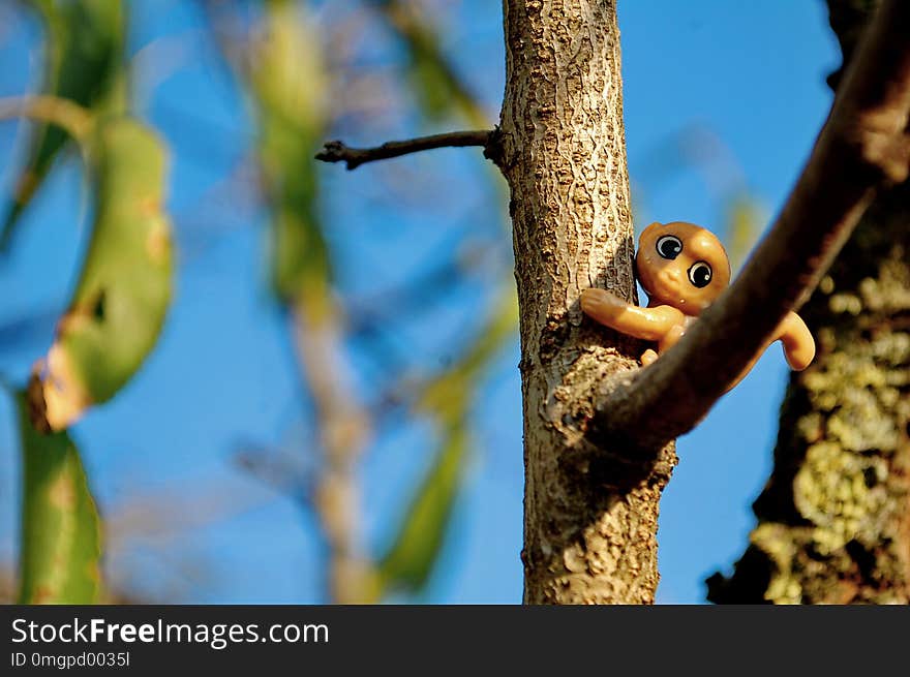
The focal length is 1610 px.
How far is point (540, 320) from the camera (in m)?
0.262
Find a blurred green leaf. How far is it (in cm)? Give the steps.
Position in the image: (113, 276)
Edge pixels: (66, 425), (147, 127)
Size in the image = √((147 - 66)² + (425 - 127)²) = 309 px
Real size ≈ 7.0 cm
Distance from the camera = focal length × real size / size in the image = 1610 × 7.0 / 309 = 36.5 cm
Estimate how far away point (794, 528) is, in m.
0.315
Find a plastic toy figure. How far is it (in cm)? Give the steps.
Position in the image: (683, 294)
Edge pixels: (585, 289), (809, 331)
Size in the image = √((809 - 585)² + (331 - 289)²) = 228 px
Real size ≈ 3.9 cm
Distance from the camera = focal length × real size / size in the image = 1610 × 3.9 / 228 = 27.5 cm
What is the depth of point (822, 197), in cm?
21.0
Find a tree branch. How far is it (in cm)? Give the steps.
Position in the image: (406, 148)
Edge pixels: (315, 156), (493, 137)
Size in the image = √((493 - 315)² + (156 - 137)²) = 179 px
Real size ≈ 3.2 cm
Distance from the camera = focal length × real size / size in the image = 1610 × 3.2 / 179 = 28.8 cm
